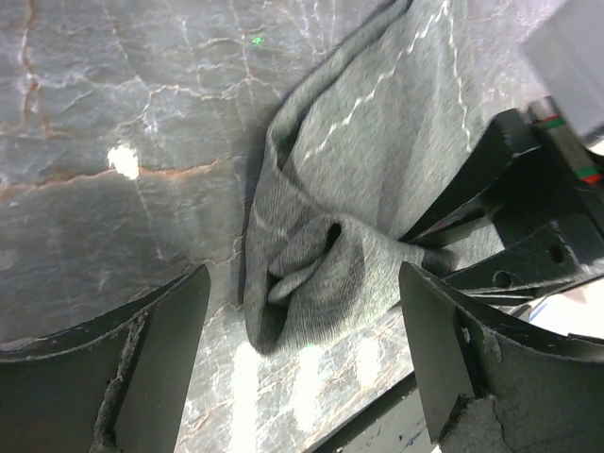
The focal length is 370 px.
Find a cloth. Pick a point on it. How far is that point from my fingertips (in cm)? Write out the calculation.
Where the fingertips would meet: at (303, 274), depth ≈ 14.9 cm
Cloth: at (374, 134), depth ≈ 21.3 cm
Forward = object depth − fingertip depth = 21.3 − 14.9 = 6.4 cm
Right of the fingertips ≈ 4.0 cm
Down from the fingertips ≈ -7.2 cm
Distance = √(forward² + right² + down²) = √(6.4² + 4.0² + (-7.2)²) = 10.4 cm
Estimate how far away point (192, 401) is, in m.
0.165
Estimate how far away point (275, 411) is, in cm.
20.8
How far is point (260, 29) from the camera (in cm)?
14.6
